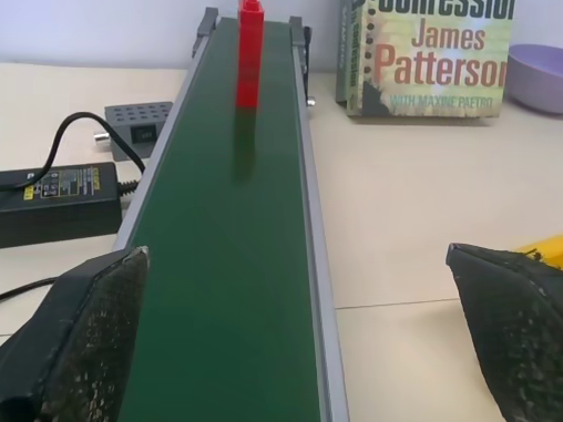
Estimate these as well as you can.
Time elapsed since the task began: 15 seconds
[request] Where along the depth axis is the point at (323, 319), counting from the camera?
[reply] 6.8 in
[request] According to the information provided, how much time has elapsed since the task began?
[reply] 15 seconds
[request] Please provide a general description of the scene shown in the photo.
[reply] A long green conveyor-like surface with grey side rails runs across a pale tabletop, with a red object standing near its far end. A black power adapter and a grey device lie to the left, while a book and a purple bowl-like object are at the back right. Two dark gripper fingers appear at the lower edges, and a yellow object is partly visible on the right.
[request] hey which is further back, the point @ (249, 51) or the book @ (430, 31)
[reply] the book
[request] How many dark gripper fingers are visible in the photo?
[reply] There are two dark gripper fingers visible.
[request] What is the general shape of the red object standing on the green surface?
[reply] Tall and narrow, roughly rectangular
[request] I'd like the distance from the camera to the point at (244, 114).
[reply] 12.3 in
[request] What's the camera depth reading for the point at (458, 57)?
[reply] 18.8 in
